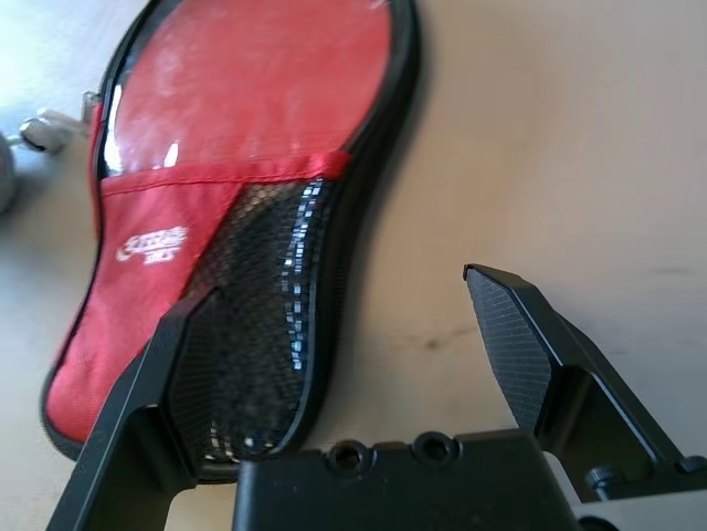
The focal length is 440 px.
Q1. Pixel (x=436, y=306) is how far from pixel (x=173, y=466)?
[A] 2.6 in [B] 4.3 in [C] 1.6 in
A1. [B]

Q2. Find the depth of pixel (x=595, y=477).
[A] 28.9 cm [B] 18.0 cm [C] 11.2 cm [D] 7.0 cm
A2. [D]

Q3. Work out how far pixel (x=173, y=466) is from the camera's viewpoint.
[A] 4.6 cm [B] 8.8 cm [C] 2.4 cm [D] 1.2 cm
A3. [B]

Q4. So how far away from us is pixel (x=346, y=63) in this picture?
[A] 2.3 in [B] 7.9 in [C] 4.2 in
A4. [B]

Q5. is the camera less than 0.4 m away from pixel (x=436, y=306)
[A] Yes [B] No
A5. [A]

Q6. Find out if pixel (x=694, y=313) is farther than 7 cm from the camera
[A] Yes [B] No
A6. [A]

